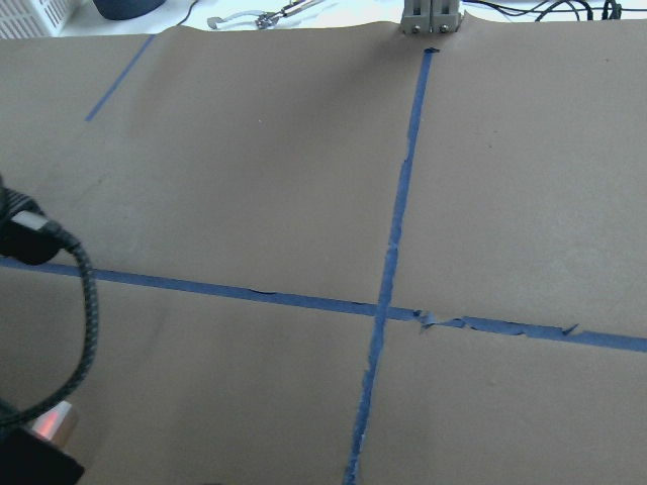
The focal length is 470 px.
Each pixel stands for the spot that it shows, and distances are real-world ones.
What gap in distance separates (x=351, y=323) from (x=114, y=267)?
0.227 meters

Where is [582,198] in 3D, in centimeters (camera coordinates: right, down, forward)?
(21.5, -3.5, 38.9)

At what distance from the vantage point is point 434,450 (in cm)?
29.4

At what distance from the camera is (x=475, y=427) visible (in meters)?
0.298

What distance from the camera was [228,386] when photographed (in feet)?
1.118

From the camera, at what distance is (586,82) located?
47.2cm

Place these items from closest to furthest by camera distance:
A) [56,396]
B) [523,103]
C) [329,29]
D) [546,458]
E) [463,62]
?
[56,396]
[546,458]
[523,103]
[463,62]
[329,29]

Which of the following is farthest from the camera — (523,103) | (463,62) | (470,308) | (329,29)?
(329,29)

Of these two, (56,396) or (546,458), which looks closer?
(56,396)

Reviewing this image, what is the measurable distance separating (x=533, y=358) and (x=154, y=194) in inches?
14.78

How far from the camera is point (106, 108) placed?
1.916ft

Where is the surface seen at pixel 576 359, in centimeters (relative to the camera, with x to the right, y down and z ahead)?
(16.9, 7.9, 31.2)

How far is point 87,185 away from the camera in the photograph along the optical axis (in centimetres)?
50.1

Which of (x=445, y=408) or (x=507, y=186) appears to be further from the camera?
(x=507, y=186)

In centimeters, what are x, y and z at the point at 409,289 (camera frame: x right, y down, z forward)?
(6.6, 3.8, 36.4)

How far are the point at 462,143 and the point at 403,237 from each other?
12.4 cm

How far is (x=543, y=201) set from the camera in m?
0.393

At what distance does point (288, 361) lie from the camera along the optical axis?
1.132 feet

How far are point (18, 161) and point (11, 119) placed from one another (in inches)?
3.83

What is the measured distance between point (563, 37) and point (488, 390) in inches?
16.46

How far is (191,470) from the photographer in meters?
0.310

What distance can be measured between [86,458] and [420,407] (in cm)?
23.4
